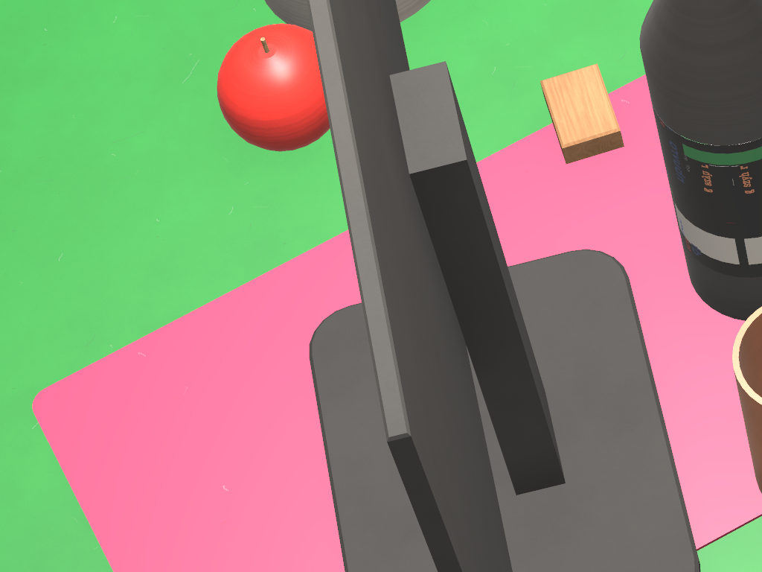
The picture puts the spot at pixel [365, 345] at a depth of 5.1 ft.
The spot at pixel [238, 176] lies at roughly 5.4 ft from the camera.
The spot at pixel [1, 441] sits 5.2 ft from the camera.
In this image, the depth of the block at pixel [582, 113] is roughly 5.3 ft.
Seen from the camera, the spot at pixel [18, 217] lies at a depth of 5.5 ft.
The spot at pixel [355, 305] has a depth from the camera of 5.1 ft.
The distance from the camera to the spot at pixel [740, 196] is 4.7 ft.
